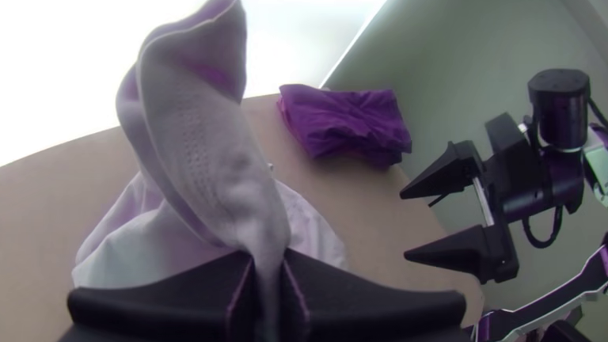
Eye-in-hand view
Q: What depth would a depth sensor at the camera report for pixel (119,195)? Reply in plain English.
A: In this image, the depth of pixel (119,195) is roughly 0.272 metres.
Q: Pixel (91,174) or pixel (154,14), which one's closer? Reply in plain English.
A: In this photo, of pixel (154,14) and pixel (91,174), the one closer to the camera is pixel (91,174).
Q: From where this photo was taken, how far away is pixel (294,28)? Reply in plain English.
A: The range from the camera to pixel (294,28) is 0.737 metres.
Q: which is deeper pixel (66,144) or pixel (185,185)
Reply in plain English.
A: Of pixel (66,144) and pixel (185,185), the more distant from the viewpoint is pixel (66,144).
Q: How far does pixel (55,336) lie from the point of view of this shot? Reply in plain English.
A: Relative to the camera, pixel (55,336) sits at a depth of 0.141 metres.
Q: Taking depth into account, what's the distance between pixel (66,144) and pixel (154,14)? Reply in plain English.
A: The direct distance between pixel (66,144) and pixel (154,14) works out to 0.328 metres.
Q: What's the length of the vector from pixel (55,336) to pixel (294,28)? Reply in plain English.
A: Straight-line distance, pixel (55,336) to pixel (294,28): 0.862 metres.
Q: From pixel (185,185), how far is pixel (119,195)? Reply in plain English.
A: Straight-line distance, pixel (185,185) to pixel (119,195): 0.252 metres.
